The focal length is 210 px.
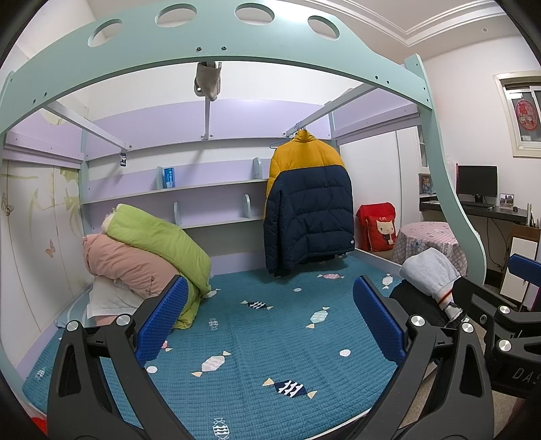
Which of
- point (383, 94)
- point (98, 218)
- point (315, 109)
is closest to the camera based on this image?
point (383, 94)

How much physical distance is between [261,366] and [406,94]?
109.0cm

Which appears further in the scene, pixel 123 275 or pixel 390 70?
pixel 123 275

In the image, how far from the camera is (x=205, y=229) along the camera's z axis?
1287 millimetres

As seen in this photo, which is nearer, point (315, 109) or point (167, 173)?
point (167, 173)

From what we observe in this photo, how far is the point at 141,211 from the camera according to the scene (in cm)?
88.2

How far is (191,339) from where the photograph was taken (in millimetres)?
695

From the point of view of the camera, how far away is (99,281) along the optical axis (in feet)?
2.21

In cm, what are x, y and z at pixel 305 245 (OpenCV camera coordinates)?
(18.8, 15.1, 116.9)

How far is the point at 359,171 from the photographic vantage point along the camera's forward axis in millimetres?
1601

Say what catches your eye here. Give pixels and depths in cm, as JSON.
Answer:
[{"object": "teal bed cover", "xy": [270, 342], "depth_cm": 69.8}, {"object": "folded grey garment", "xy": [427, 274], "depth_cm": 56.1}]

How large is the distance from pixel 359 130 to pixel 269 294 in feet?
3.63

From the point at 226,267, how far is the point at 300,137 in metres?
0.95

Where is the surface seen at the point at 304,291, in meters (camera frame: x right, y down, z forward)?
(0.172, 0.388, 1.066)

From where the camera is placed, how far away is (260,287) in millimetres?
1139

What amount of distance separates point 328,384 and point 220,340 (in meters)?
0.45

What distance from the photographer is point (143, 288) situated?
69.3cm

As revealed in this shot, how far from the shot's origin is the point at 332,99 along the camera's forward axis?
1367mm
